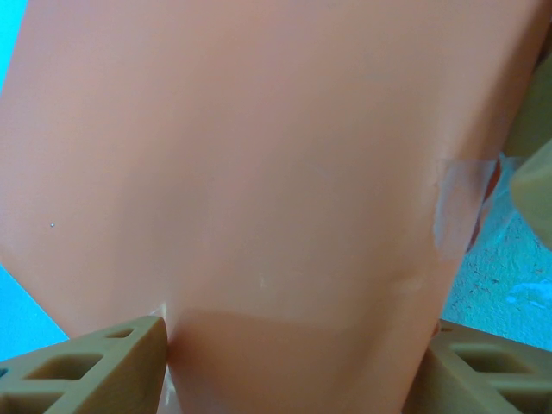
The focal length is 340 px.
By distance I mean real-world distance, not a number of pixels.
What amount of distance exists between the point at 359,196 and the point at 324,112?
2.1 cm

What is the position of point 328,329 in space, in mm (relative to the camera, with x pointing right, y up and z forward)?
(11, -25, 69)

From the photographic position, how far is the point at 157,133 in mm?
105

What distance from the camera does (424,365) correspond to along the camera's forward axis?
0.236 feet

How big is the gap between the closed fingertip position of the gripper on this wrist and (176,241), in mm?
37

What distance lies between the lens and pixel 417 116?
0.066 m

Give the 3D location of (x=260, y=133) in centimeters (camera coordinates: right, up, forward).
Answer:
(-0.3, 1.8, 8.5)

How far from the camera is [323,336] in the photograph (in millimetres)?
69

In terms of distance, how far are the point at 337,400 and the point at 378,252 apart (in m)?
0.031

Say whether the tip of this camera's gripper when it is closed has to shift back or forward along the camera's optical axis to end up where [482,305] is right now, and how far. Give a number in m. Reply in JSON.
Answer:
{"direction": "forward", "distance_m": 0.020}

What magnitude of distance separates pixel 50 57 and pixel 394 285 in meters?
0.164

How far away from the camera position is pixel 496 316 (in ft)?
0.366

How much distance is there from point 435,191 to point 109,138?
0.106 metres

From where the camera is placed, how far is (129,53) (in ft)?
0.385

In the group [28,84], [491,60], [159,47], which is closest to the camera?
[491,60]

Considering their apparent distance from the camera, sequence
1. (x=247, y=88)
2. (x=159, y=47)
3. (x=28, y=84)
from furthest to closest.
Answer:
(x=28, y=84) > (x=159, y=47) > (x=247, y=88)

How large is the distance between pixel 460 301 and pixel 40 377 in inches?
4.86

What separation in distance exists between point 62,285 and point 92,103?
68 mm

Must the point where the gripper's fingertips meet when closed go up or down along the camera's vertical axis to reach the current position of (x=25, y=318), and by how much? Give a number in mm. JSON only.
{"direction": "down", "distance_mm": 58}

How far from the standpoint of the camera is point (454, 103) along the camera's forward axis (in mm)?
63

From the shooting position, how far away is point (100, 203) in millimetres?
116

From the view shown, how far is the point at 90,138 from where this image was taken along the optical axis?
12.3 cm

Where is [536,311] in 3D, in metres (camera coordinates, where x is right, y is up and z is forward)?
(0.084, -0.034, 0.106)

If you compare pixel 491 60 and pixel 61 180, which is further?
pixel 61 180

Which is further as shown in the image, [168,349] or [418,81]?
[168,349]

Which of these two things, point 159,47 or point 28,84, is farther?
point 28,84

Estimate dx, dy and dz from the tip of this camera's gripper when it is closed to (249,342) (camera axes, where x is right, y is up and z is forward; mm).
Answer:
(-6, 2, -16)
